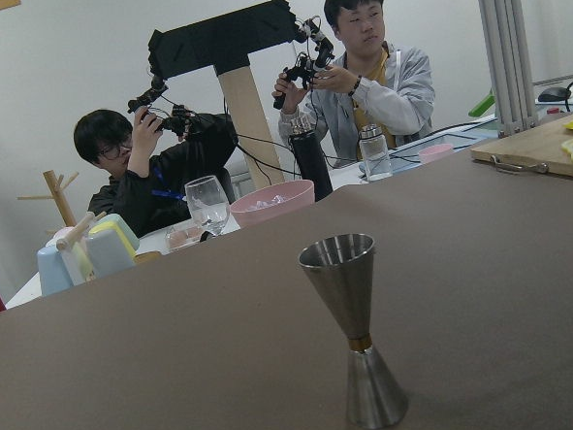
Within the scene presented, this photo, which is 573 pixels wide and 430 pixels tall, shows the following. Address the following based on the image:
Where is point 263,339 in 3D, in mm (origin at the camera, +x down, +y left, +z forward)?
(118, 22, 427)

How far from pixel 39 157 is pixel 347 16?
6.053 ft

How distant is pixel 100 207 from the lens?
1.51 metres

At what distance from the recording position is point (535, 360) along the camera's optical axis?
0.986ft

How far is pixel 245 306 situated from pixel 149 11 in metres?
2.37

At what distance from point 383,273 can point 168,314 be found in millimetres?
262

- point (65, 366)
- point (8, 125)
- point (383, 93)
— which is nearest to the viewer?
point (65, 366)

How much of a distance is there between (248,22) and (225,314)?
1032mm

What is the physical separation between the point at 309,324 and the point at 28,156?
2.49m

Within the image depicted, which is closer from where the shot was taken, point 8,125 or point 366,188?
point 366,188

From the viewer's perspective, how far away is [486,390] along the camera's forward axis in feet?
0.95

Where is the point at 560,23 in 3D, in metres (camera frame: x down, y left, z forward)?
(-1.039, -1.491, 2.468)

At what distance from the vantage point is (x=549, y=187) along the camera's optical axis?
22.44 inches

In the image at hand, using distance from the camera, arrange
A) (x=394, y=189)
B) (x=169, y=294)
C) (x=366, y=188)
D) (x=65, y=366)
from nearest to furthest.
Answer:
1. (x=65, y=366)
2. (x=169, y=294)
3. (x=394, y=189)
4. (x=366, y=188)

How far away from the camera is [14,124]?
7.812ft

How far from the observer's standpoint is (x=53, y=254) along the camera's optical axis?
81.0 centimetres

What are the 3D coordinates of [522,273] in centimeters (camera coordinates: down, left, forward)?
(5.2, -21.0, 40.5)

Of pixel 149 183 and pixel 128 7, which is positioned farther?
pixel 128 7

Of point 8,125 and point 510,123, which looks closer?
point 510,123

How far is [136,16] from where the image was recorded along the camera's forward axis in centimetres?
241.7

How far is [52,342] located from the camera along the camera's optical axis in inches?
22.36

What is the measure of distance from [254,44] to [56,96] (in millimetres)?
1585

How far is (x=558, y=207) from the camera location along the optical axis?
20.03 inches
